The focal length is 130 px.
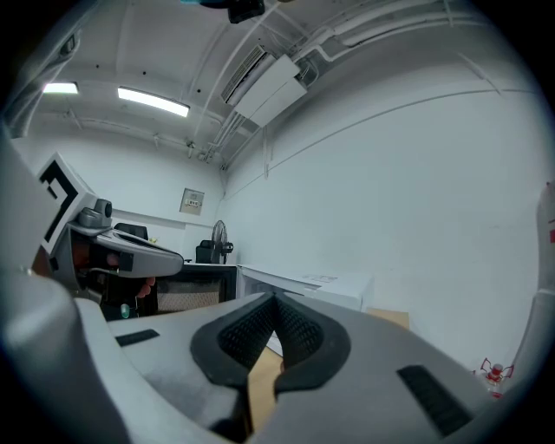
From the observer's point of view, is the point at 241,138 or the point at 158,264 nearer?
the point at 158,264

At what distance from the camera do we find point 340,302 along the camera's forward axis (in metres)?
0.188

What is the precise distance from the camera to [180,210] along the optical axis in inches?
91.55

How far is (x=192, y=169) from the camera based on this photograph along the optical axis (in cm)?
246.9

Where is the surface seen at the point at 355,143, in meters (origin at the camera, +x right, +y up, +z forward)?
(0.621, 0.657, 0.846)

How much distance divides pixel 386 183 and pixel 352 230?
0.377 metres

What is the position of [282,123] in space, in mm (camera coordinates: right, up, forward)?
(73, 1590, 1721)

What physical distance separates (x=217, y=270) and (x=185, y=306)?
6.83 inches

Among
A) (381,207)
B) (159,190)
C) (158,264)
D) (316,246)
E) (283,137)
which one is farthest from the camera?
(159,190)

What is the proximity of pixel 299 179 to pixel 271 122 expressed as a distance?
146.8 cm

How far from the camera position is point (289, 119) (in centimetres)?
161.1

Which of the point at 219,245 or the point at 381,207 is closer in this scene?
the point at 381,207

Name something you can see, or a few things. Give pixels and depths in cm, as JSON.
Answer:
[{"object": "fan", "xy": [218, 235], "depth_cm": 169.2}]

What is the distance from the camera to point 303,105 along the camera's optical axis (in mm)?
1433

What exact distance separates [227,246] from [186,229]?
1.438m

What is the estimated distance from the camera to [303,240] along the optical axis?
1093 mm

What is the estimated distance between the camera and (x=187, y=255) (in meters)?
2.395

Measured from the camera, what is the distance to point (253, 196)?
1.835m
